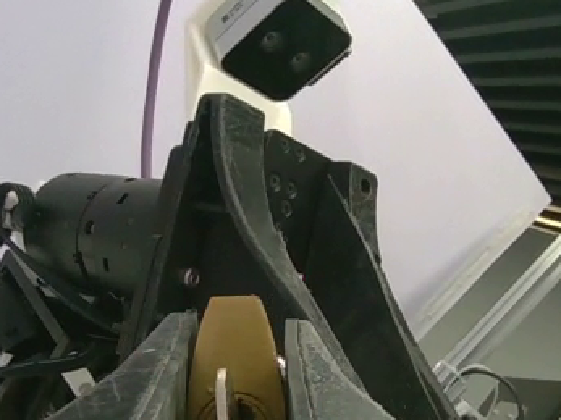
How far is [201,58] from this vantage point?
0.267 meters

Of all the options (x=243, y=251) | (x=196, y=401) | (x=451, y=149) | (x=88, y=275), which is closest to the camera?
(x=196, y=401)

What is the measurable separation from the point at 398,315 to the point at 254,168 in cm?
7.5

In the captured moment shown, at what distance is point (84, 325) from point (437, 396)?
0.524ft

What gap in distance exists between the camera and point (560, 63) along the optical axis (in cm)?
298.1

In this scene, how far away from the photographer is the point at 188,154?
228mm

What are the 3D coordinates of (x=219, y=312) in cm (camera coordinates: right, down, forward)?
(-1.2, 1.9, 13.0)

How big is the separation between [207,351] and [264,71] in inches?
6.97

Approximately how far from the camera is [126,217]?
0.273 metres

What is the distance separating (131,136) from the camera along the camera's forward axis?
808mm

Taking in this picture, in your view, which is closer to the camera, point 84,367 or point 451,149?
point 84,367

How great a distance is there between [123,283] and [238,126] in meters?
0.084

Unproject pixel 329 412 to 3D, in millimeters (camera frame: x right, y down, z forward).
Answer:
(6, 27, 90)

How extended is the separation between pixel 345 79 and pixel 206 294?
737 mm

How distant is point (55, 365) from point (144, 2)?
58.4cm

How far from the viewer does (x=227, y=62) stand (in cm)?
26.7

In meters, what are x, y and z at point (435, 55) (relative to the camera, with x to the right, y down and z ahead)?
(0.210, -0.208, 0.969)

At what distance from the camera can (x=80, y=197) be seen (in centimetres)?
29.9

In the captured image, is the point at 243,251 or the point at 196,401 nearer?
the point at 196,401

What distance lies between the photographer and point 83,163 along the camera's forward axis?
0.796 m

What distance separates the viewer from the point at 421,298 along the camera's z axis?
1033 millimetres

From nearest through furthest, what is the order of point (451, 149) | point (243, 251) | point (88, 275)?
point (243, 251) < point (88, 275) < point (451, 149)
